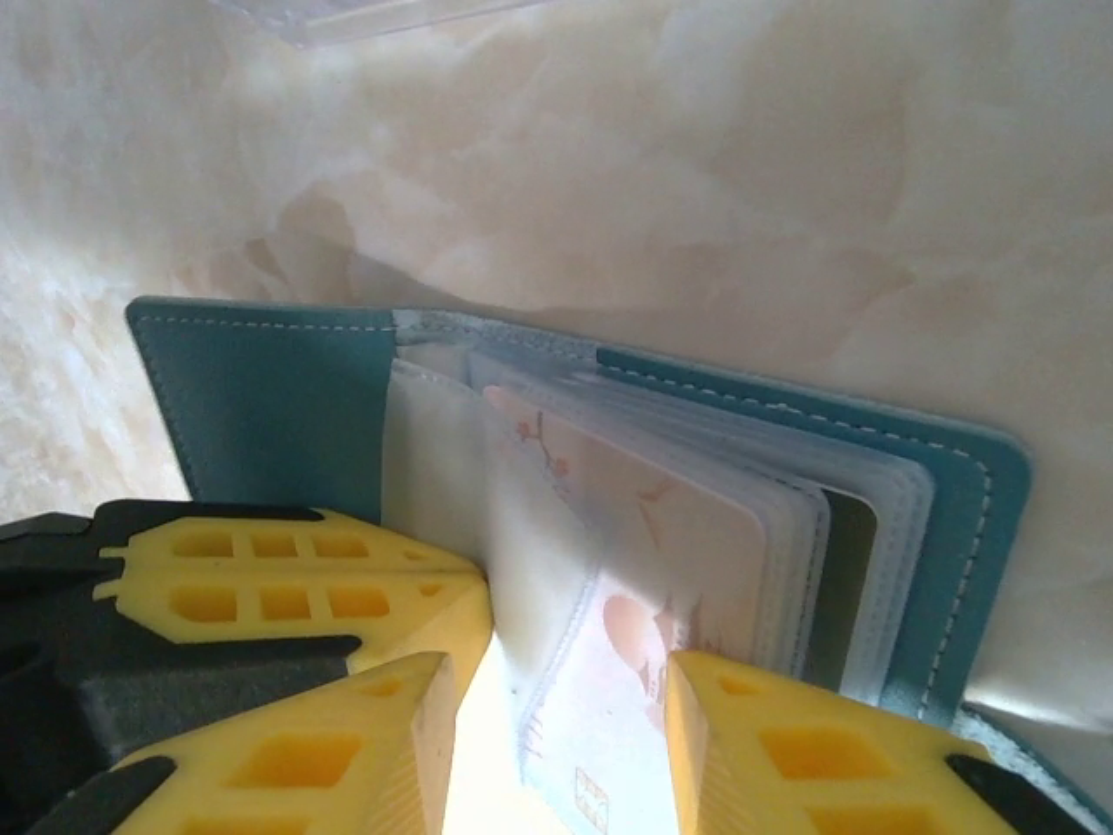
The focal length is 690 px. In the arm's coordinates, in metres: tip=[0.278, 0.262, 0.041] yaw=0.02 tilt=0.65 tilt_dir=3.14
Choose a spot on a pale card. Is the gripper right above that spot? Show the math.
Pale card: at (647, 557)
Where the gripper would land: (617, 626)
Error right in the image ≈ 0.005 m
Error up in the image ≈ 0.015 m
Image right, in the arm's axes = (cos(yaw), sin(yaw)) = (cos(0.02), sin(0.02)) = (1.000, 0.020)
Image up, in the arm's axes = (-sin(yaw), cos(yaw)) = (-0.020, 1.000)
Move = error right × image right + error up × image up = 0.005 × (1.000, 0.020) + 0.015 × (-0.020, 1.000) = (0.005, 0.015) m
New position = tip + move = (0.278, 0.262) + (0.005, 0.015) = (0.283, 0.277) m
Length of the move = √(0.005² + 0.015²) = 0.016 m
Lined up (within 0.02 m)? 0.016 < 0.02, so yes
